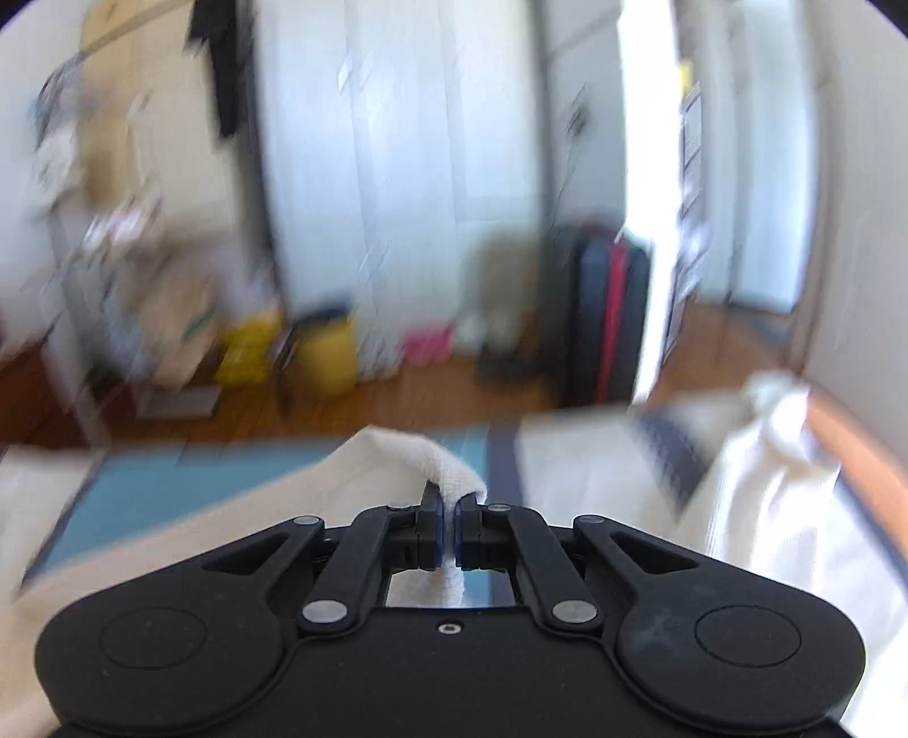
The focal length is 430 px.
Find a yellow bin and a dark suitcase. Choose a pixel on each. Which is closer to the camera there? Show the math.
Yellow bin: pixel (326, 347), depth ≈ 128.4 cm
Dark suitcase: pixel (594, 285), depth ≈ 91.3 cm
Comparison: 91.3 < 128.4
Closer to the camera: dark suitcase
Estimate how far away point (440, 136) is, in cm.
134.6
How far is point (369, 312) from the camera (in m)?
1.604
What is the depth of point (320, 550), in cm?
8.5
